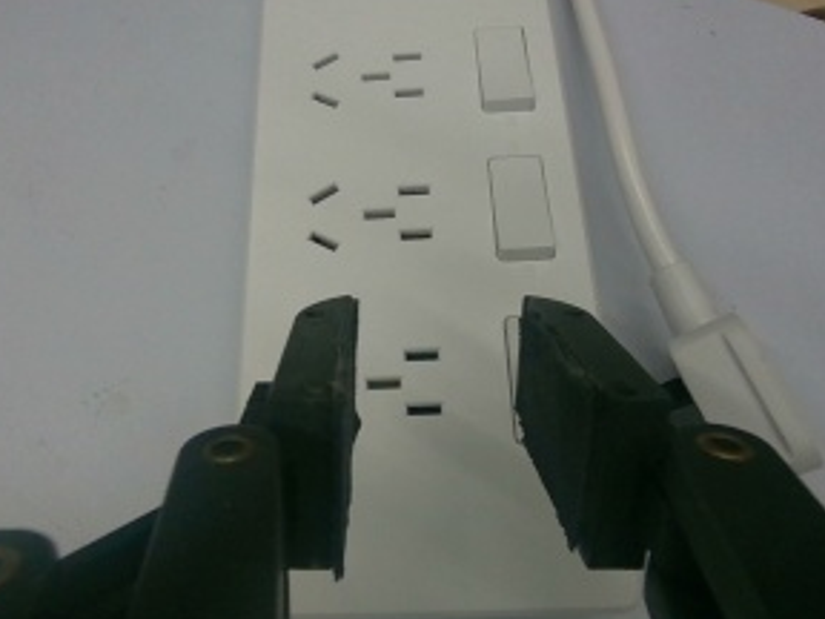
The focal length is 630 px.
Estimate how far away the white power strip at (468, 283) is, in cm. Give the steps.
Real span ~ 8.3 cm
Edge pixels: (248, 316), (588, 266)
Span in pixels = sqrt((588 - 248)**2 + (316 - 266)**2) = 344 px
Depth = focal length * real span / span in pixels = 630 * 8.3 / 344 = 15.2 cm
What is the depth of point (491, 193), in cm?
15.9
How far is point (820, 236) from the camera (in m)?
0.173
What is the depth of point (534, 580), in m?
0.126
